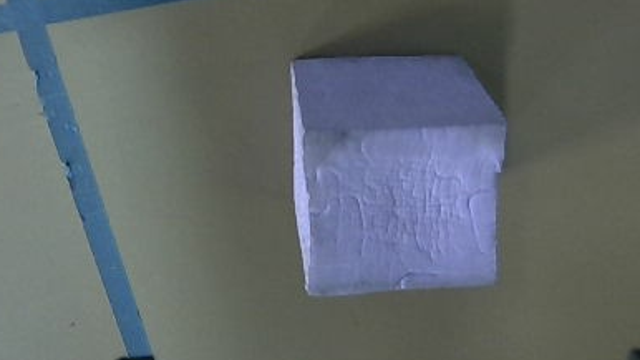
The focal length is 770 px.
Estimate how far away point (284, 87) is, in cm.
27.7
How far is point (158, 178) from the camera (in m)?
0.29
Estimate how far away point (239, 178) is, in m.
0.29
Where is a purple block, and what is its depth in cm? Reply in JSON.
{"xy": [398, 191], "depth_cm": 22.6}
